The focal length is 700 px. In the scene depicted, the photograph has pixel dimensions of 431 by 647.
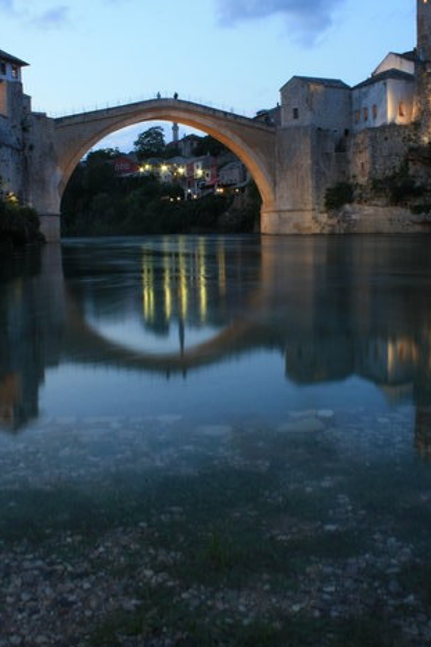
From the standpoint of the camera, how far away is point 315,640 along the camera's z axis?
1766mm

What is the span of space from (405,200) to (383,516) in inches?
1497

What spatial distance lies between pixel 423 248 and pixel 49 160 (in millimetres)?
21875

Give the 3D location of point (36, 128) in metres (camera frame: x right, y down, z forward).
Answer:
(-9.38, -10.25, 36.11)

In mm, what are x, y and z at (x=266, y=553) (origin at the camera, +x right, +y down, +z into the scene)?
(160, 720, 2208)

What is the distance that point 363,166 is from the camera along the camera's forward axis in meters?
40.9

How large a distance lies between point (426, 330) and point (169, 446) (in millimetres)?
3950

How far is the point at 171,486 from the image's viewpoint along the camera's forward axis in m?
2.76

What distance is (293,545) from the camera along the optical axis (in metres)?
2.26

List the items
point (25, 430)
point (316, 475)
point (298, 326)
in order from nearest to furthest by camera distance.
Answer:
point (316, 475) < point (25, 430) < point (298, 326)

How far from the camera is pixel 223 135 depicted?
143ft

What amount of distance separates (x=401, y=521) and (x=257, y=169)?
142ft

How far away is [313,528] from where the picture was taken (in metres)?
2.38

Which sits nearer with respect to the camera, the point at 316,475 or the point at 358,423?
the point at 316,475

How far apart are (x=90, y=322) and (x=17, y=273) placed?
24.7 feet

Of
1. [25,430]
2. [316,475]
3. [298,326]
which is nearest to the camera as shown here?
[316,475]

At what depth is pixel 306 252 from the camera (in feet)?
72.0

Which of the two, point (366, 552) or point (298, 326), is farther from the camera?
point (298, 326)

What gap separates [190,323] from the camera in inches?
283

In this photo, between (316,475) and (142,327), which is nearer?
(316,475)

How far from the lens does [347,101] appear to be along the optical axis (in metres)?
43.7

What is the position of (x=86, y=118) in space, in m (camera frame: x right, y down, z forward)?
(-7.08, -11.28, 37.88)

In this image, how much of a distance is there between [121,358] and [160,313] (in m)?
2.59
